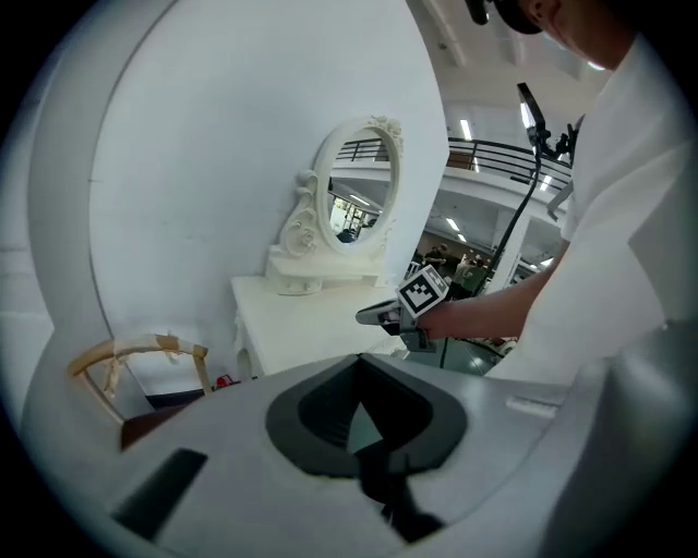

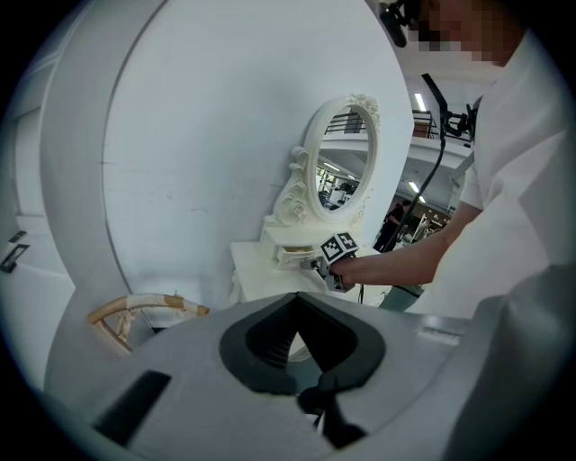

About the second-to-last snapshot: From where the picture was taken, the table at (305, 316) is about forty-eight centimetres away.
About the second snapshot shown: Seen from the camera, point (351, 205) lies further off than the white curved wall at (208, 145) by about forty-four centimetres.
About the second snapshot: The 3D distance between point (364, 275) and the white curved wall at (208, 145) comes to sixty centimetres.
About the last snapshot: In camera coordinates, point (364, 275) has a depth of thirty centimetres.
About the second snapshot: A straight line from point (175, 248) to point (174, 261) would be six centimetres long.
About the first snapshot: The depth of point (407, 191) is ninety-eight centimetres.
